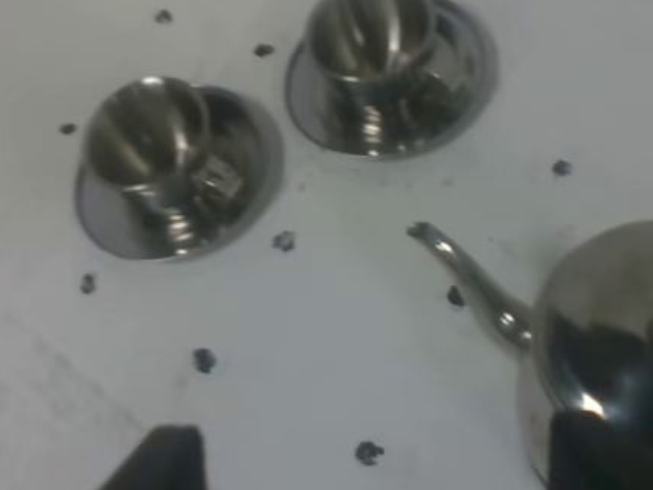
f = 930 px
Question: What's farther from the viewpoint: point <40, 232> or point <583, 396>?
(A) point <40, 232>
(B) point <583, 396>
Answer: A

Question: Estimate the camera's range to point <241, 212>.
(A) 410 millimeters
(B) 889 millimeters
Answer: A

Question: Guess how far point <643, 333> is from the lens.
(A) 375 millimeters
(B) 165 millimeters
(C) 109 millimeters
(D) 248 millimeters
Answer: D

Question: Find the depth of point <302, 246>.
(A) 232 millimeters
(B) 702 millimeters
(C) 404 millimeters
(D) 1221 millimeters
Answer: C

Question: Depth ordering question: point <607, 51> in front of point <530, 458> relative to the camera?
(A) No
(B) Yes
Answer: A

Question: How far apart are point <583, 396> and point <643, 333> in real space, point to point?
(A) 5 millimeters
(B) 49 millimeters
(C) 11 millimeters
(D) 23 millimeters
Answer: D

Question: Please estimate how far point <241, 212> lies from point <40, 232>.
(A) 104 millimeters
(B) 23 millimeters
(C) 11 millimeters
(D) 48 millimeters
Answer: A

